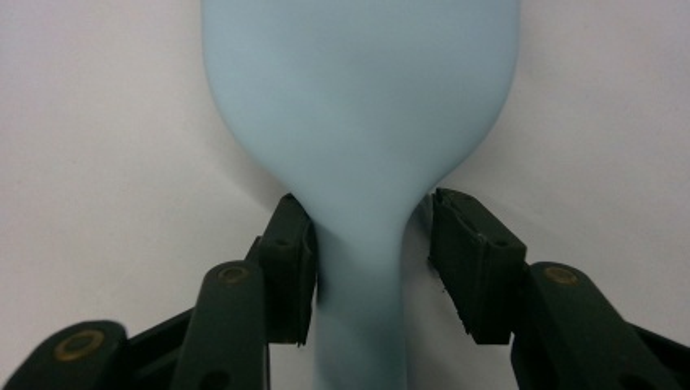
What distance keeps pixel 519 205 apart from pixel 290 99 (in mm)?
79

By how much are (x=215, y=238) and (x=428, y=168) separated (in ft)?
0.25

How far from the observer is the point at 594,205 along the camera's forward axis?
0.348 feet

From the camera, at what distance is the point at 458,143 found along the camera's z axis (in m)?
0.07

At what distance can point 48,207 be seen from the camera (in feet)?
0.38

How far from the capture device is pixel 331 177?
68mm

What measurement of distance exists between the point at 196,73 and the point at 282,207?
64 millimetres

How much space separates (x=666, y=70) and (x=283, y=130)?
118 mm

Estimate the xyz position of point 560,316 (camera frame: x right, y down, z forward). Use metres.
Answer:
(0.033, 0.019, 0.054)

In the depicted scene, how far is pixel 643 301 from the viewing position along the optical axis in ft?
0.34

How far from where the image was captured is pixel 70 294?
11.5 cm

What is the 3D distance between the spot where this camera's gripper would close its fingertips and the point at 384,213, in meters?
0.04

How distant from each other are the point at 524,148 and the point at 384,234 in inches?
2.54

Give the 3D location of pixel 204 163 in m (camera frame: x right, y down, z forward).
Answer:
(-0.045, -0.010, 0.113)

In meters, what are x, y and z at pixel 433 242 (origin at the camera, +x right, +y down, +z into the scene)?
(0.023, 0.012, 0.089)

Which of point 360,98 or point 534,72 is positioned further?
point 534,72

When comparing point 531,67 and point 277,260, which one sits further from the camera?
point 531,67

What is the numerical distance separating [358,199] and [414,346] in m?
0.06

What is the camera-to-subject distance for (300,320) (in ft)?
0.22

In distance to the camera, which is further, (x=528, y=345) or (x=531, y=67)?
(x=531, y=67)

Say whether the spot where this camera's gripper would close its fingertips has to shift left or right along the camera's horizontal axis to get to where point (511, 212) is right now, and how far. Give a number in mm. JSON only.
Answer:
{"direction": "right", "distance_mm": 42}

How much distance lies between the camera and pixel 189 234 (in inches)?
4.45

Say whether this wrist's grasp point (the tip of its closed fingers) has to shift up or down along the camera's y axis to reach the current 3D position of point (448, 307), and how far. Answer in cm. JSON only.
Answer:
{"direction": "down", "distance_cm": 2.8}

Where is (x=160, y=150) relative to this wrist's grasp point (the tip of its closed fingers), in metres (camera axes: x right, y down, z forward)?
(-0.068, -0.021, 0.002)

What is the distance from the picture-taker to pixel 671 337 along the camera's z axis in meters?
0.10
